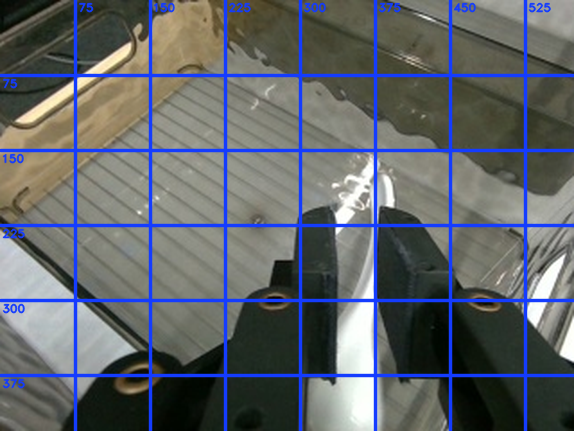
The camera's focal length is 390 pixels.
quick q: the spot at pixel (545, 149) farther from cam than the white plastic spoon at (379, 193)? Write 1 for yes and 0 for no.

0

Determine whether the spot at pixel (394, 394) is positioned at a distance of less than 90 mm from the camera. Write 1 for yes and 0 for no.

0

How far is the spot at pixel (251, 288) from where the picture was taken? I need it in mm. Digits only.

198

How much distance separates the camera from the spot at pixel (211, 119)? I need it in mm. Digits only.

258

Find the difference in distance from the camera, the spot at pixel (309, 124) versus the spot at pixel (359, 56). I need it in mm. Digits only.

61

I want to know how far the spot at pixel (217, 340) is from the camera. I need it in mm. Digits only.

187

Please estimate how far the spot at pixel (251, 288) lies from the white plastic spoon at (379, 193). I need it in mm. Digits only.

88

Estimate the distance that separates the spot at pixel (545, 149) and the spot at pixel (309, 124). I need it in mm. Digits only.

138

